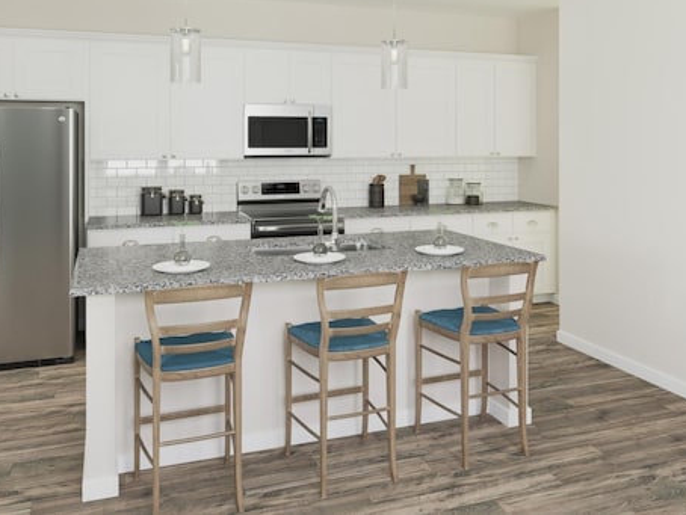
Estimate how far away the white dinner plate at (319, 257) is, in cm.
348.6
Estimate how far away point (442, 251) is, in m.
3.717
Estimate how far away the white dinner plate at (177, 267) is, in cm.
323.0
